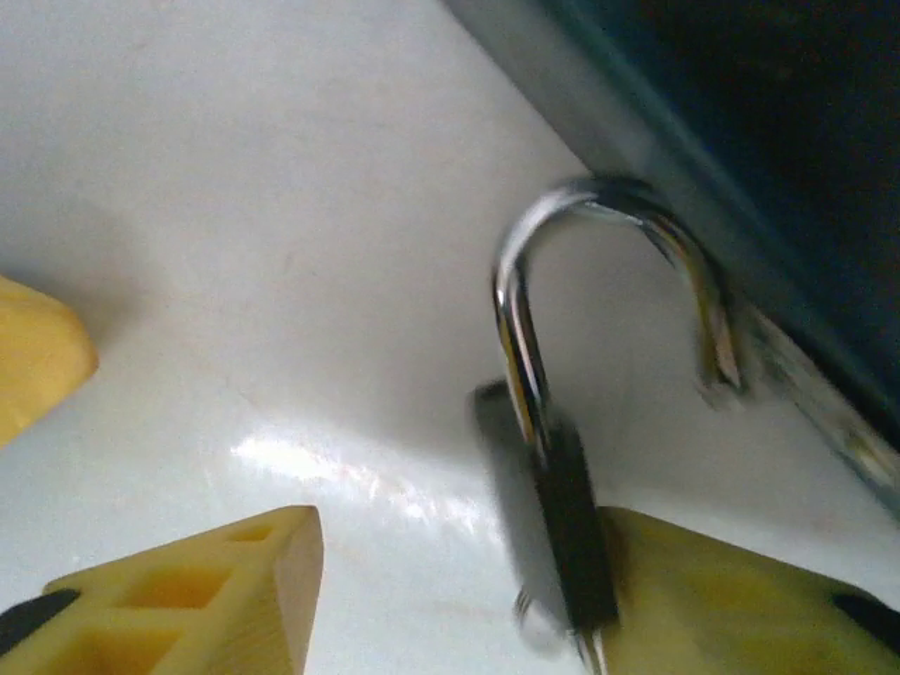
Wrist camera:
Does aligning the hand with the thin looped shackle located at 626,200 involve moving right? Yes.
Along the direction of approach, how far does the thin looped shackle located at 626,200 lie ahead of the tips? About 3.1 cm.
